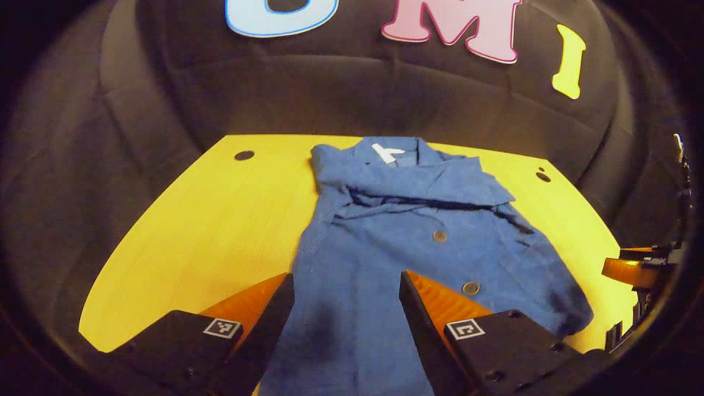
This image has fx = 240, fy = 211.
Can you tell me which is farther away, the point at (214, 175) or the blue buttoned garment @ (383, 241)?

The point at (214, 175).

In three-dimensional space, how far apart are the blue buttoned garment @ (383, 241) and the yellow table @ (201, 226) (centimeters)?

About 30.0 centimeters.

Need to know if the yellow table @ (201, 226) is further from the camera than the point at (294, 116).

No.

